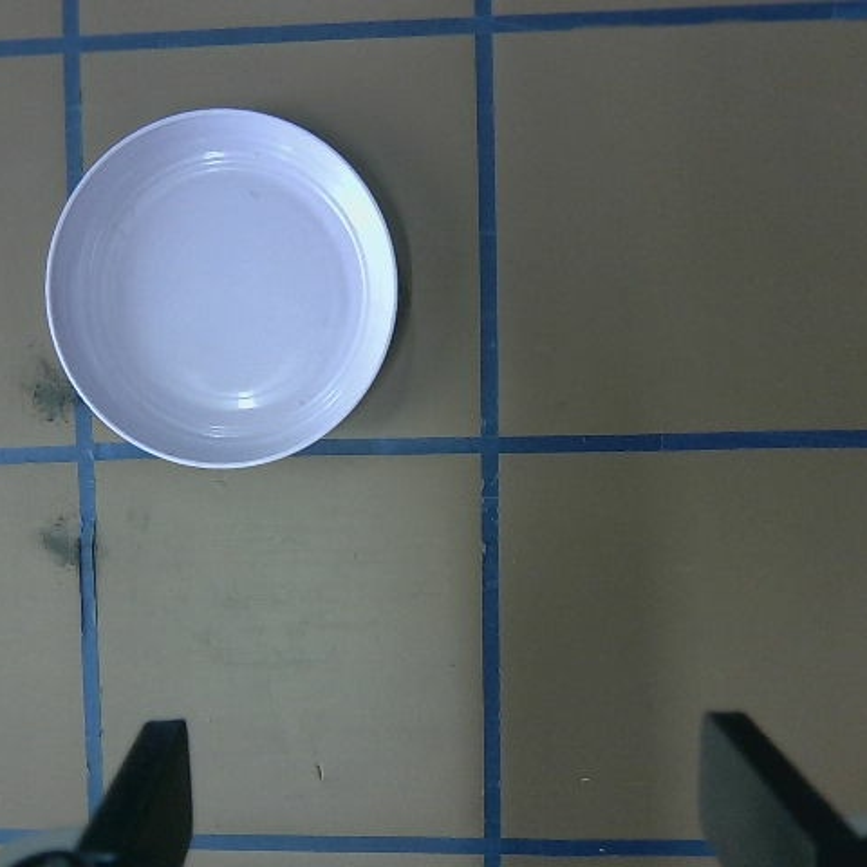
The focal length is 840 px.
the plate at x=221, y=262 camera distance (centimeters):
48.6
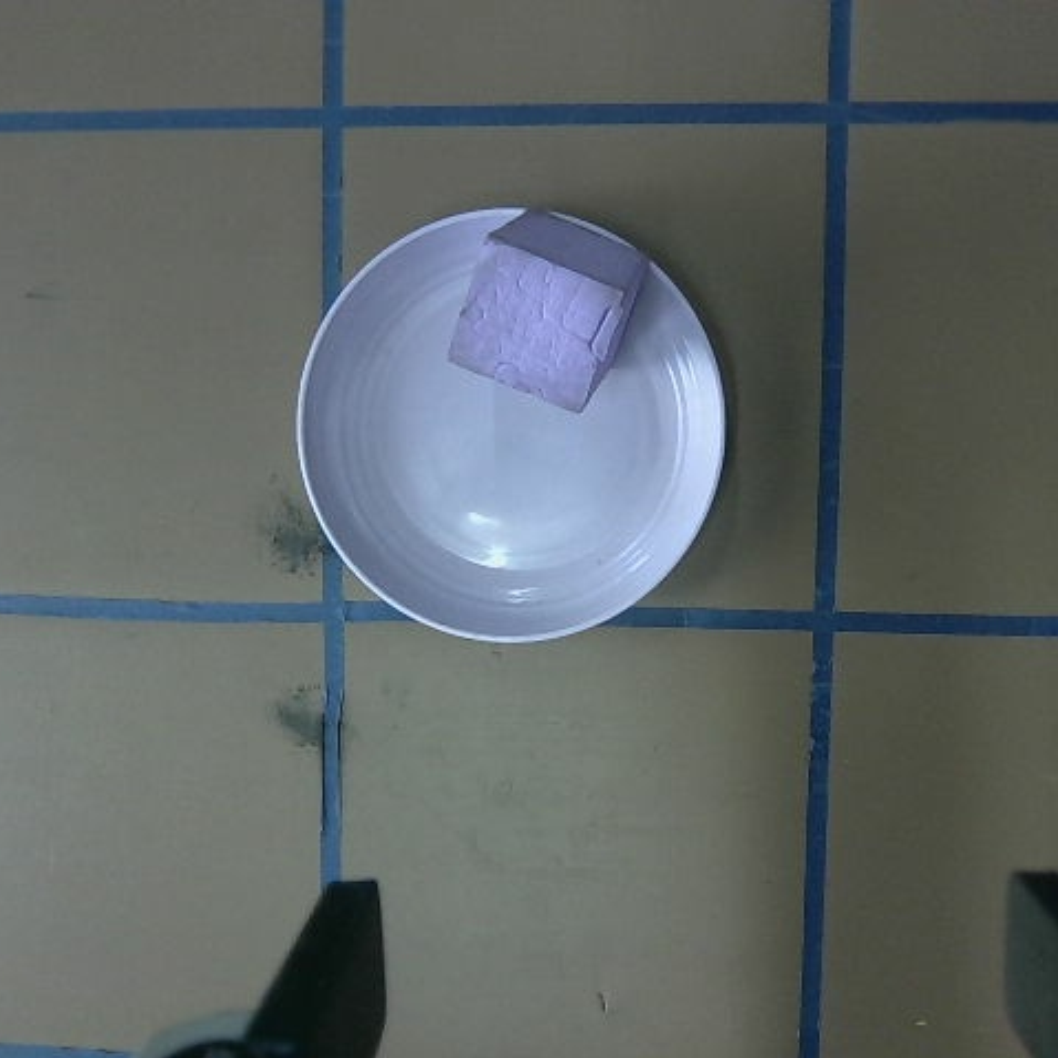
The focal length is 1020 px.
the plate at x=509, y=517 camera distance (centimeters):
49.5
